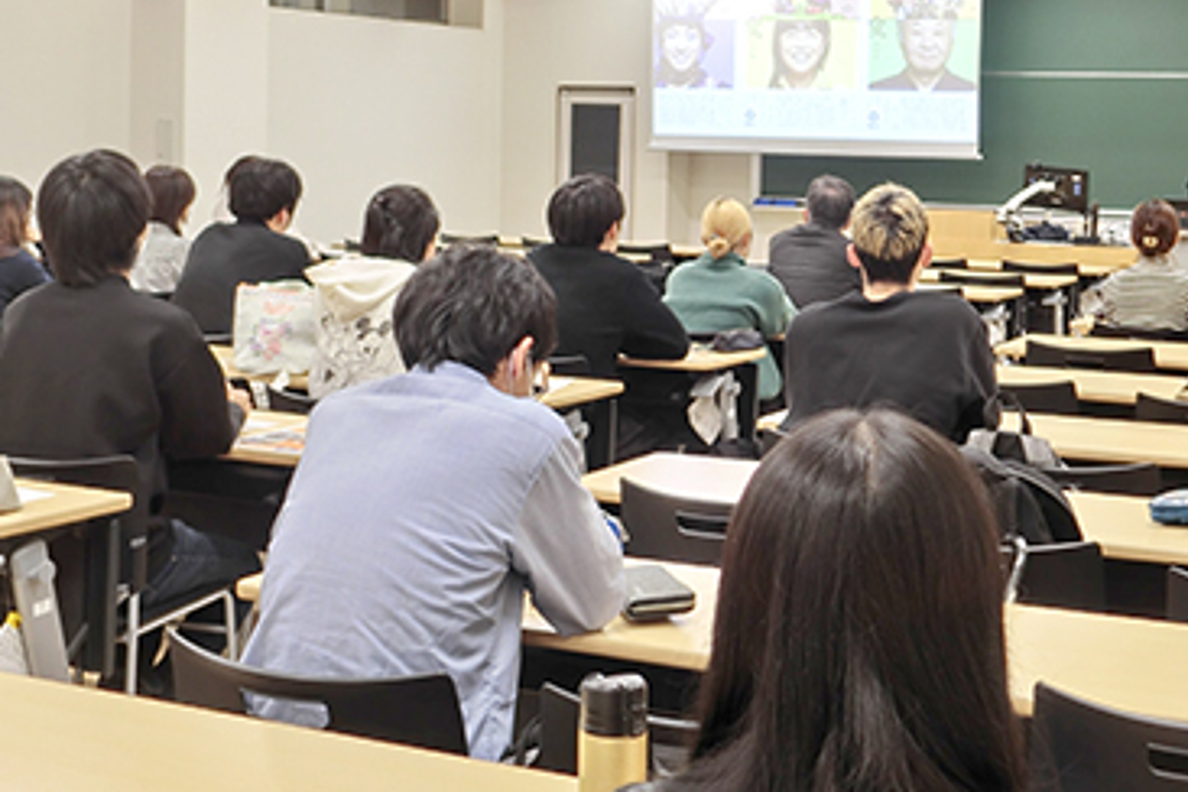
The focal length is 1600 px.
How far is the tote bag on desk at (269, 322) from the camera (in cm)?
464.1
